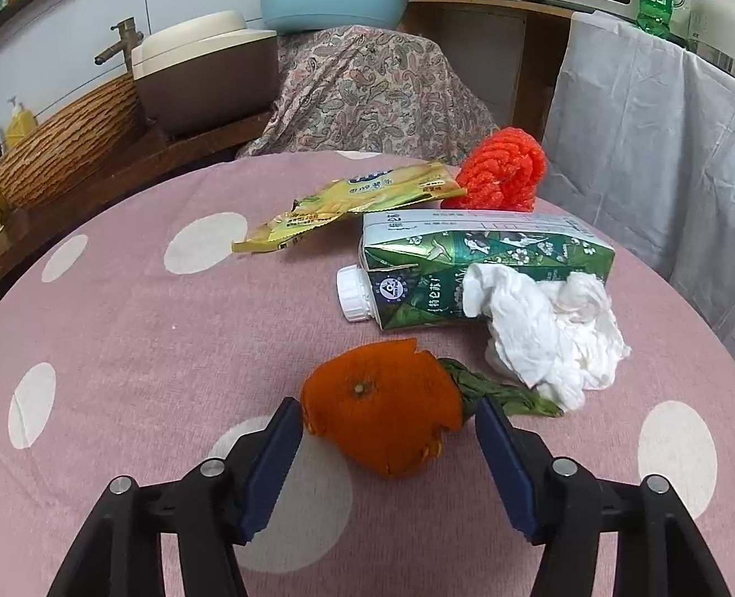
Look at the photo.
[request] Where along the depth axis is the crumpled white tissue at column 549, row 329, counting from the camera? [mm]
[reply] 111
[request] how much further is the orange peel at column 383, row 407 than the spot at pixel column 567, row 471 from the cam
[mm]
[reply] 50
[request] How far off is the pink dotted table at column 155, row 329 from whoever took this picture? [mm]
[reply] 180
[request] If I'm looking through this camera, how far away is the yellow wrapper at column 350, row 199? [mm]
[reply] 199
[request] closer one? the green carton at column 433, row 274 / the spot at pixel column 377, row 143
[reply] green carton at column 433, row 274
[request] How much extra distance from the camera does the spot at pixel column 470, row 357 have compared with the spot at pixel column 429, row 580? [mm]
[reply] 65
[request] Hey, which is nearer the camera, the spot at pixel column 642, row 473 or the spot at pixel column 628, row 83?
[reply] spot at pixel column 642, row 473
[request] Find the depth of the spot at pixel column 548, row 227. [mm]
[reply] 141
